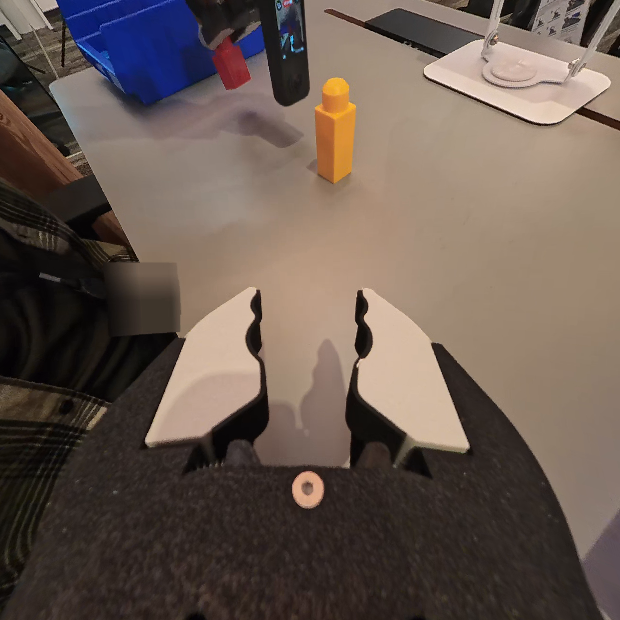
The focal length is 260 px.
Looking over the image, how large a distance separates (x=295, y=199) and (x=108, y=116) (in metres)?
0.405

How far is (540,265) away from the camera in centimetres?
25.5

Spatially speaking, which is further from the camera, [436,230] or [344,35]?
[344,35]

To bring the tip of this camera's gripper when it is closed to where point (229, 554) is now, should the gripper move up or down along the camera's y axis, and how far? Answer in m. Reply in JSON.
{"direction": "down", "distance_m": 0.048}

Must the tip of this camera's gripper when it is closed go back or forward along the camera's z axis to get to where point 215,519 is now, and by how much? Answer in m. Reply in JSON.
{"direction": "back", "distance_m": 0.099}

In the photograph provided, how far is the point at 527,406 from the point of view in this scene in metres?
0.201

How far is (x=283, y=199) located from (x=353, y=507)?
13.02 inches

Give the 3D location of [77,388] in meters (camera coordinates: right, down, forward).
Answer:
(-0.212, 0.072, 0.237)

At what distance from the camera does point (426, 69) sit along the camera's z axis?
427 mm

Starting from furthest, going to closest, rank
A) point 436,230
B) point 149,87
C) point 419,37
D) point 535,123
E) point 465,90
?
point 419,37
point 149,87
point 465,90
point 535,123
point 436,230

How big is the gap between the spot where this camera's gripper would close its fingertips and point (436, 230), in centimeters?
21.3

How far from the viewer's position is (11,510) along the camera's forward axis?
7.38 inches

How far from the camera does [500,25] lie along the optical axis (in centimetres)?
48.8

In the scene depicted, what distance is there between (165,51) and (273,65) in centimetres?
27.7

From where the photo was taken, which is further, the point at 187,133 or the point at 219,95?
the point at 219,95

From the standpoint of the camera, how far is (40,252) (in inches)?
9.99

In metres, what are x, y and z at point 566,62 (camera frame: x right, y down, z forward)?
(0.399, -0.386, 0.405)

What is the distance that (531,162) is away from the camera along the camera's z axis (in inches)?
12.59

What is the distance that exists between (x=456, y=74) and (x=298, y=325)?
0.491 m

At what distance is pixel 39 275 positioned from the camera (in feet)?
0.808

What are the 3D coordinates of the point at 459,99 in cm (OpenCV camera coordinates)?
(22.5, -31.7, 39.1)

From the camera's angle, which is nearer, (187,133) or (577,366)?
(577,366)

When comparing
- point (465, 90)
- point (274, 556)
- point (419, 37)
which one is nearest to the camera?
point (274, 556)

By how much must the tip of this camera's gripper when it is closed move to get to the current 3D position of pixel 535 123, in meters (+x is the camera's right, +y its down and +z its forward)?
(0.303, -0.241, 0.206)

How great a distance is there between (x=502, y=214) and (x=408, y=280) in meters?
0.140

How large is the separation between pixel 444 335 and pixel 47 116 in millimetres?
2791

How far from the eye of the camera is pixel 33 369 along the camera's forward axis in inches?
8.44
